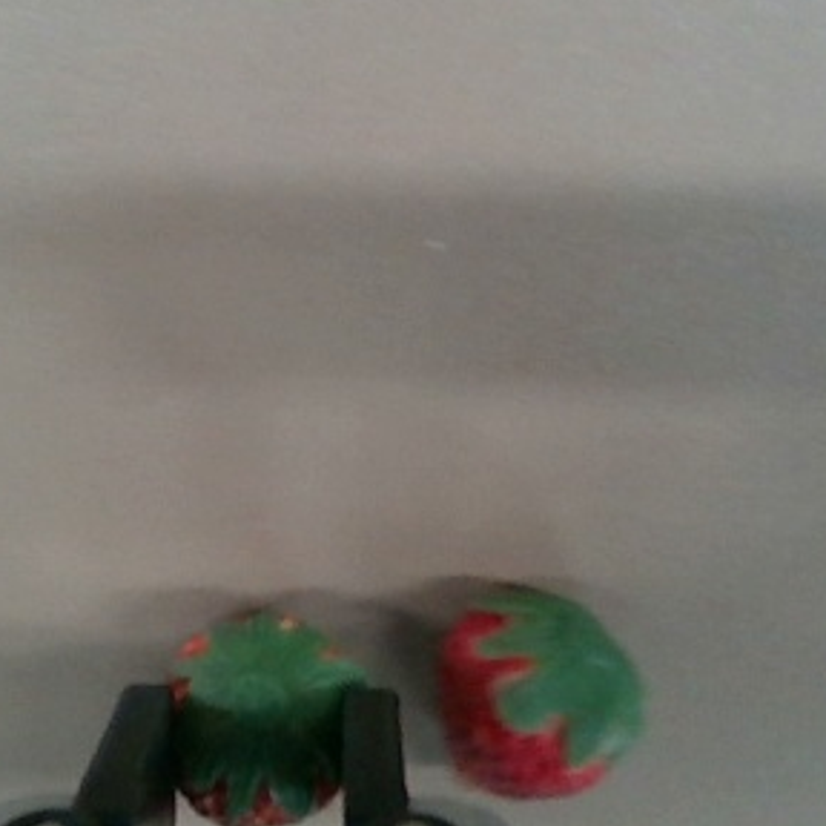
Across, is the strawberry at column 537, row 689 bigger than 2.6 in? Nope
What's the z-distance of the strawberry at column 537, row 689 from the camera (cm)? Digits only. 16.0
